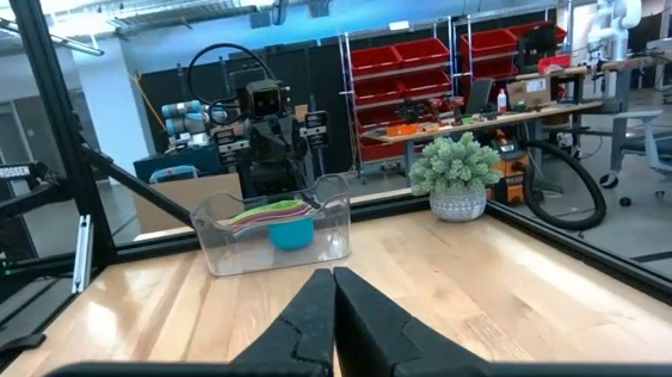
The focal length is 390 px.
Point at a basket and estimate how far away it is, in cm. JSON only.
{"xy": [221, 253], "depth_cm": 59.0}
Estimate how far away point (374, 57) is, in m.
3.601
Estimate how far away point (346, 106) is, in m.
3.809
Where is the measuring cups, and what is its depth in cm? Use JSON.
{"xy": [288, 223], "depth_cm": 56.6}
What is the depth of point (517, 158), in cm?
280.1
